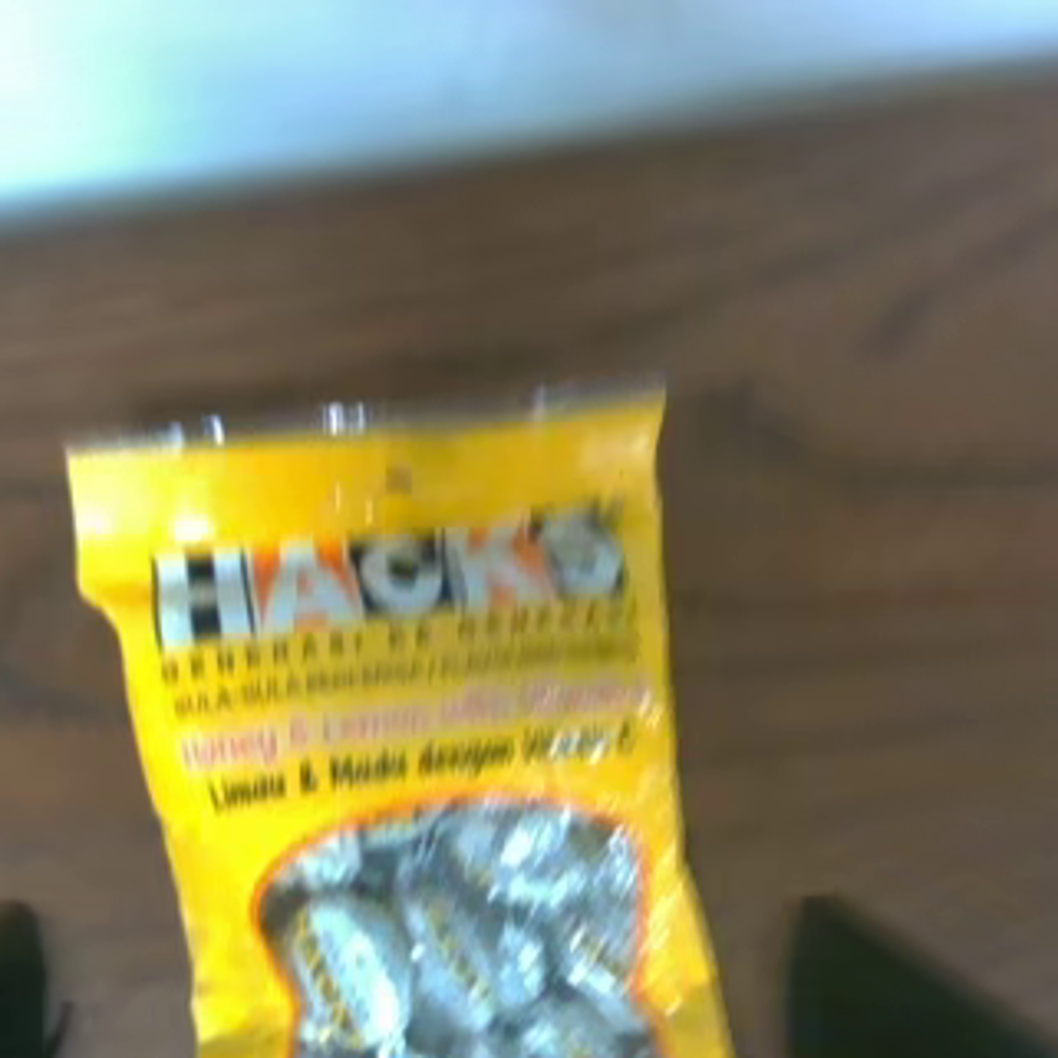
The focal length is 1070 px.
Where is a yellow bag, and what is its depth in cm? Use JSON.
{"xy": [370, 588], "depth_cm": 19.7}
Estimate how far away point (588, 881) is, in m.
0.195
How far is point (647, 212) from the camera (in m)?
0.248
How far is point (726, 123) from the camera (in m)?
0.254
